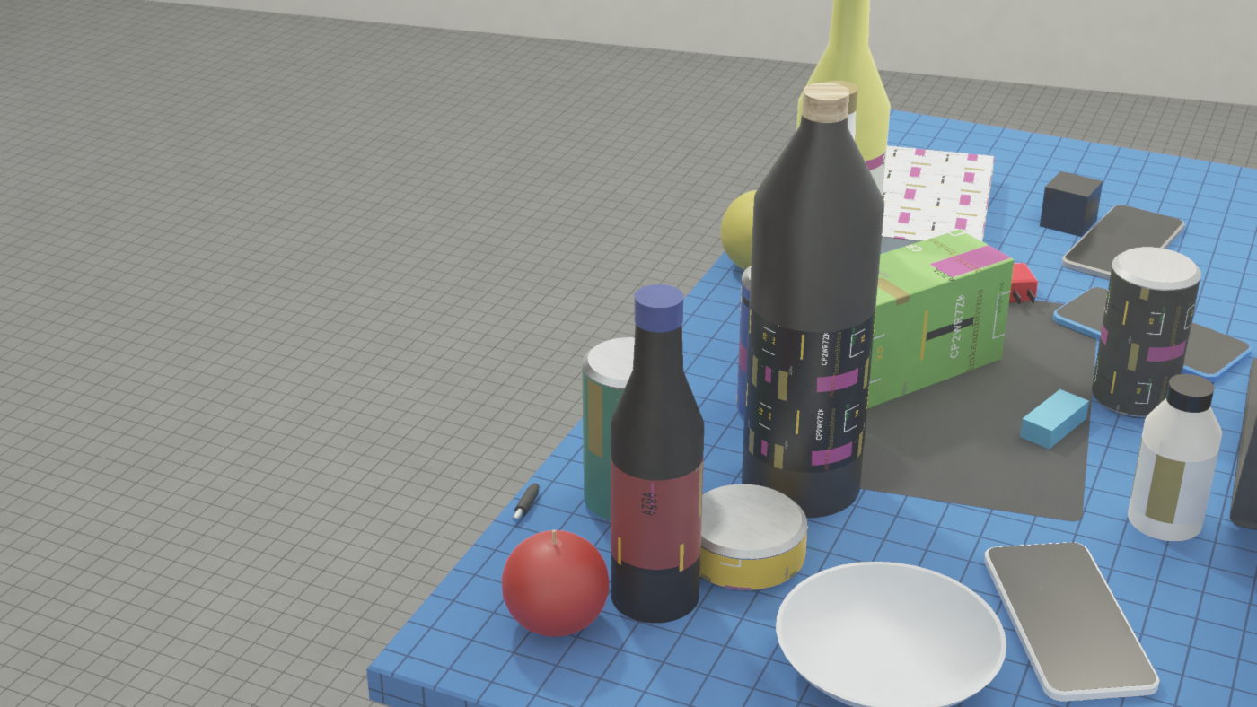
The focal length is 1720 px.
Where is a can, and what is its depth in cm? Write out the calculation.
Pixel: (1144, 329)
Endpoints: (1131, 417), (1160, 248)
Apparent span = sqrt((1160 - 1131)^2 + (417 - 248)^2) = 171 px
Actual span: about 13.4 cm
Depth = focal length * actual span / apparent span = 1720 * 13.4 / 171 = 134.8 cm
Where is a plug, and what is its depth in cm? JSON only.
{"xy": [526, 501], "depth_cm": 124.5}
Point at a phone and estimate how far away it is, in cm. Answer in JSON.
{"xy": [1069, 623], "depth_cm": 113.0}
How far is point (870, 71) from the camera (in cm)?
139.8
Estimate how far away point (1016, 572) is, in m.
1.18
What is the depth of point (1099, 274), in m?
1.56
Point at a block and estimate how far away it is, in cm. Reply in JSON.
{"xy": [1054, 419], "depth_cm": 132.6}
